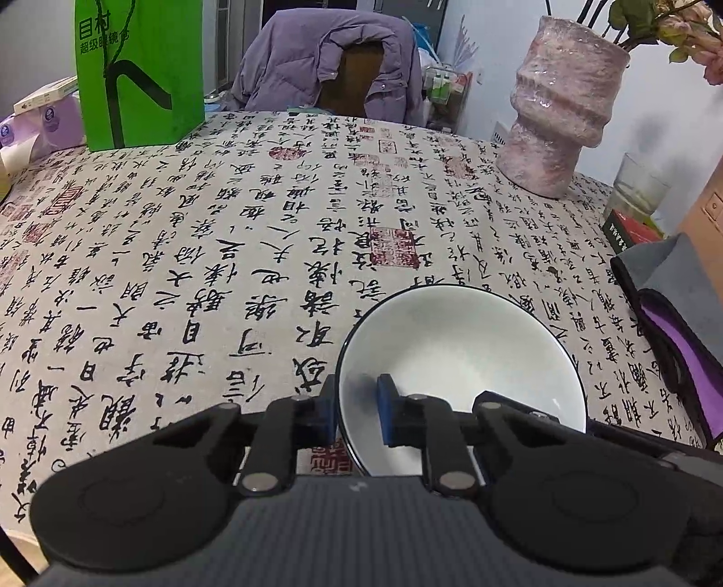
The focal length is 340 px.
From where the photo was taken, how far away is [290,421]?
0.284 feet

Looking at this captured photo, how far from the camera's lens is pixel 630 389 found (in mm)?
210

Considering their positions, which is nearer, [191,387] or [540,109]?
[191,387]

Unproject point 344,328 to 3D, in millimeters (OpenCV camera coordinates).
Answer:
(-10, 18, 218)

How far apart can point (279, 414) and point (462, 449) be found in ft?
0.17

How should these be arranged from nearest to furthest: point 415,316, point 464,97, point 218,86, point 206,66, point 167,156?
1. point 415,316
2. point 167,156
3. point 464,97
4. point 206,66
5. point 218,86

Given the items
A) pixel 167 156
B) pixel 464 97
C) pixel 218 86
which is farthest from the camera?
pixel 218 86

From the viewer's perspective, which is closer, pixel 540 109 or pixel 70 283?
pixel 70 283

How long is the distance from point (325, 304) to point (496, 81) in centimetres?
158.4

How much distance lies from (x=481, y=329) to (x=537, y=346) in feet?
0.11

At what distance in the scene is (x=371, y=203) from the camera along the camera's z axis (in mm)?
319

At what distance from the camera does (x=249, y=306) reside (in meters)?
0.22

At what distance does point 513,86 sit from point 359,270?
1382 millimetres

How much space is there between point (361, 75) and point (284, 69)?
237 mm

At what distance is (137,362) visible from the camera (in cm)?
17.8

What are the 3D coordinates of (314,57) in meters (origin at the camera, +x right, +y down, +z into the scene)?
(-0.140, -0.744, 0.829)

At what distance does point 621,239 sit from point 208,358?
46.8 cm

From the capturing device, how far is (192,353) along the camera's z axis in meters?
0.19

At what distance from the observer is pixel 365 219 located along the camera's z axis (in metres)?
0.30

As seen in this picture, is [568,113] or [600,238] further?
[600,238]

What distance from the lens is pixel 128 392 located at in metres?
0.16

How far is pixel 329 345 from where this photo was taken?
0.682 feet

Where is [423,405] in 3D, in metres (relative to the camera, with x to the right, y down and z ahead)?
(0.020, 0.033, 0.103)
